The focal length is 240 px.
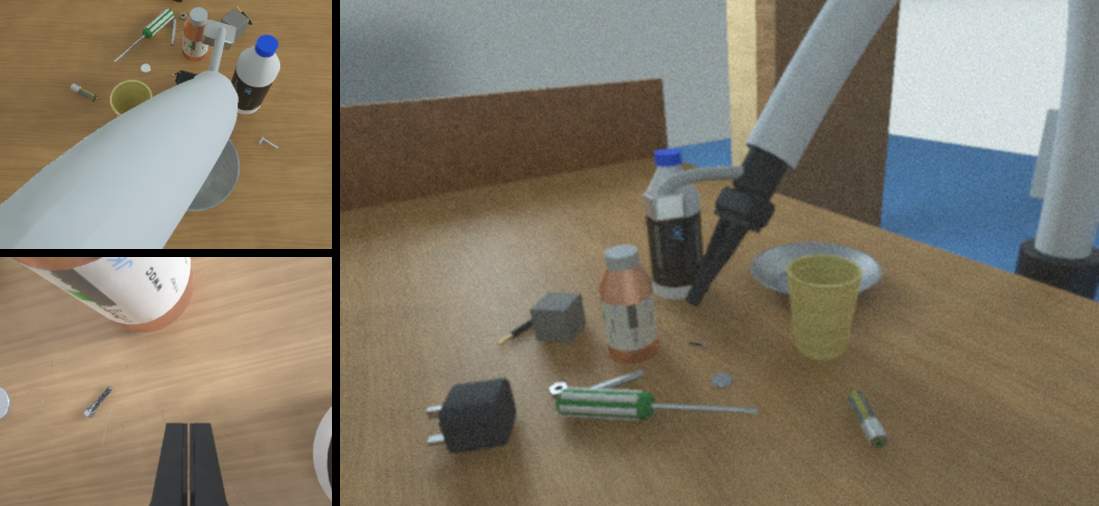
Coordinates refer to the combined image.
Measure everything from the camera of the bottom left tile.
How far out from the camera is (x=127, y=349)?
12.4 centimetres

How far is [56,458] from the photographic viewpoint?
0.430 feet

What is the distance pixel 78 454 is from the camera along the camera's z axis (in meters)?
0.128

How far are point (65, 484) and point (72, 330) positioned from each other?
7.9 cm

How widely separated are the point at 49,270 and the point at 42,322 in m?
0.082

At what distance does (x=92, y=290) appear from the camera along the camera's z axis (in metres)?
0.073

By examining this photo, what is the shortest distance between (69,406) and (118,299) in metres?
0.073

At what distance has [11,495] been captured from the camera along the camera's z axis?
0.136 metres

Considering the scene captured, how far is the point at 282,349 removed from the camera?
0.350 ft

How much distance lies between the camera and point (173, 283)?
90 millimetres

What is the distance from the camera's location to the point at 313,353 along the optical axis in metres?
0.103

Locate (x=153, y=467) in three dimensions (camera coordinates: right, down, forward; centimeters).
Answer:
(-0.6, 4.2, 11.9)

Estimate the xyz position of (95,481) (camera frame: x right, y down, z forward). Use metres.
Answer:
(-0.035, 0.051, 0.125)

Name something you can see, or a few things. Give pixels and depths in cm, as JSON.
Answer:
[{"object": "bolt", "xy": [97, 403], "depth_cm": 12.3}]

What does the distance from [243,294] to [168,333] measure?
4.0 cm
